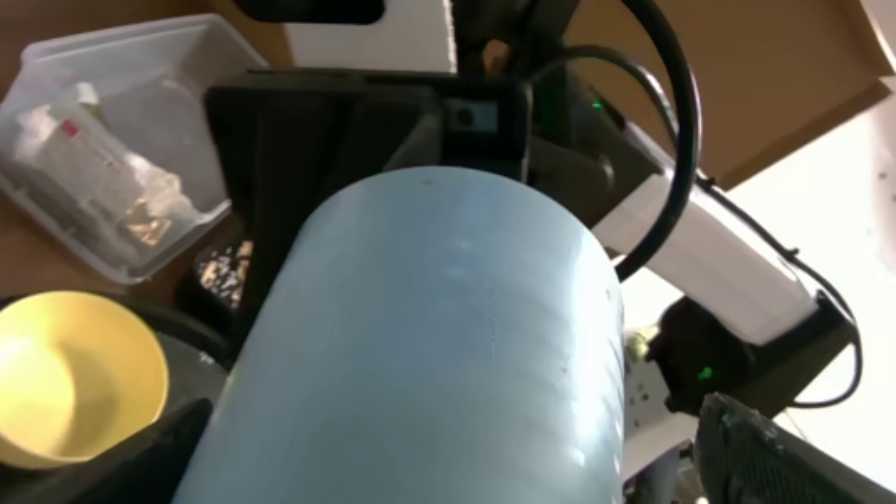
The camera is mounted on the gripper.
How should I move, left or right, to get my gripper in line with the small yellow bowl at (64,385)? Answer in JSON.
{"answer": "left"}
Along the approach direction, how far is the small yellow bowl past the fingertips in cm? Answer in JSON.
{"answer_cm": 23.1}
